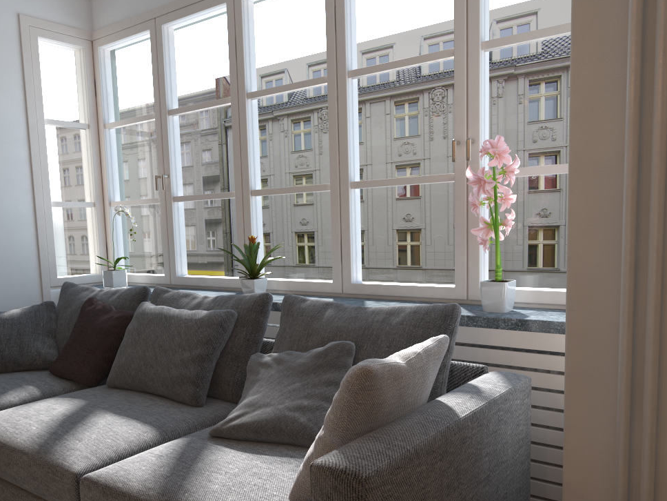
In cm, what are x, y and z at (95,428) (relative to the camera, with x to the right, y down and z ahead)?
(-90, 67, 225)

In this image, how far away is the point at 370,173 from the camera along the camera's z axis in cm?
6294

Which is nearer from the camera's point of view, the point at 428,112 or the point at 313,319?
the point at 313,319

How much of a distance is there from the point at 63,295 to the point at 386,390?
270 centimetres

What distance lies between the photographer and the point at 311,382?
2.14 meters

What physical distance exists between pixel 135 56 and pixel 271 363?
29759mm

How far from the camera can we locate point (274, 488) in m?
1.67

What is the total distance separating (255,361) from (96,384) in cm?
103

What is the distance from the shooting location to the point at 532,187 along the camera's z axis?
55.3 meters

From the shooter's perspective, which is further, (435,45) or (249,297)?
(435,45)

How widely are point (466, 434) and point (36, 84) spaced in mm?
3626

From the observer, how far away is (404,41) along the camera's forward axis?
6007 centimetres

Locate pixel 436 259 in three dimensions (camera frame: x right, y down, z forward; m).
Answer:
(10.10, 0.94, 59.83)

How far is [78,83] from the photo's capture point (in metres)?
38.6

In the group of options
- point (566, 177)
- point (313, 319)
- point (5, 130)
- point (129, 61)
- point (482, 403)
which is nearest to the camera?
point (482, 403)

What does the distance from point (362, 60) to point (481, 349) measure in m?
62.9

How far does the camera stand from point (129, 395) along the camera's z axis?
268cm

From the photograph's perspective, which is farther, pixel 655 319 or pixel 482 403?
pixel 482 403

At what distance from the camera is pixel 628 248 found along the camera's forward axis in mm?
1397

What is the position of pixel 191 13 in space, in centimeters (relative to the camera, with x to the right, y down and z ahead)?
(-83, -137, 368)

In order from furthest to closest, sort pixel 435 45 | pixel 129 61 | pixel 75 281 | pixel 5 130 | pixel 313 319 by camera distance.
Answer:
pixel 435 45
pixel 129 61
pixel 75 281
pixel 5 130
pixel 313 319

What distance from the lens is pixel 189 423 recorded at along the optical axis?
2.32 meters

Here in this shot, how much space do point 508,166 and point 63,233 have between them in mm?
30456
